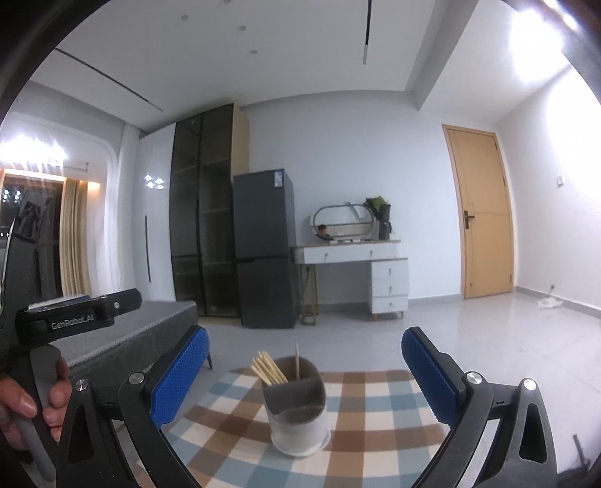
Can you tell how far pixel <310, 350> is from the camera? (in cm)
About 153.3 centimetres.
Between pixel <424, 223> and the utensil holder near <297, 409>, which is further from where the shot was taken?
Pixel <424, 223>.
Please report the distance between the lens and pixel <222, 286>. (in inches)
About 83.3 inches.
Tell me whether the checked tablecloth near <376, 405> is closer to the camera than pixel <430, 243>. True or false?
True.
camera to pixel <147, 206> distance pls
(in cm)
About 218.4 centimetres.
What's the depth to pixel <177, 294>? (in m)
About 2.191 metres.
